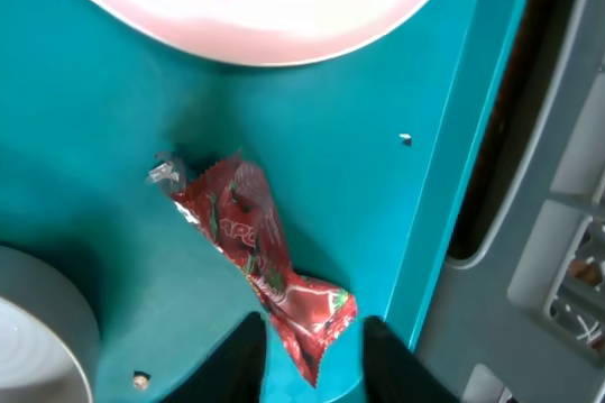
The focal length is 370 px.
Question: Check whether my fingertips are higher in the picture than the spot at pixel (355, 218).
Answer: No.

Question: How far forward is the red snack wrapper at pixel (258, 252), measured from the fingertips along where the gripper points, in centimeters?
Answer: 4.4 cm along the approach axis.

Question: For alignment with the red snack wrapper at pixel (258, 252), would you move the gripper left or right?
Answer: Should be left.

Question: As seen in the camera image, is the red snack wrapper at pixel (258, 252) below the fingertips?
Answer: No.

